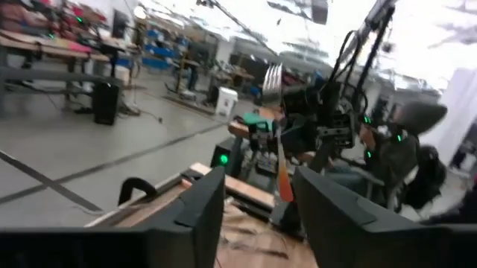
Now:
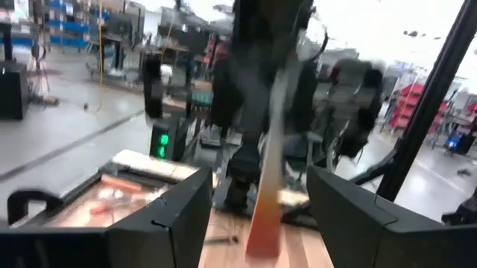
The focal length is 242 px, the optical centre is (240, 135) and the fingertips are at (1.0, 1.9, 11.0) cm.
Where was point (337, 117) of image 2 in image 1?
[397, 161]
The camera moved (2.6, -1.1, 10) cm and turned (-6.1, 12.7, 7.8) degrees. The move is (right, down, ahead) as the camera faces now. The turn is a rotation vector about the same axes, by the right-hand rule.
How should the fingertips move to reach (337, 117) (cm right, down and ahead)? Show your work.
Match in image 1: (397, 161)
Lens distortion: small, but the parallax is too slight for a reliable depth
Depth by eye ≈ 21.0 cm
Right of the camera = (x - centre x) × depth / focal length = (337 - 240) × 21.0 / 242 = 8.4 cm
Down from the camera = (y - centre y) × depth / focal length = (117 - 135) × 21.0 / 242 = -1.6 cm
From the fingertips = (right, down, depth) - fingertips = (8.4, -1.6, 21.0) - (1.0, 1.9, 11.0) = (7.4, -3.5, 10.0) cm
Is that point where the fingertips would close? no
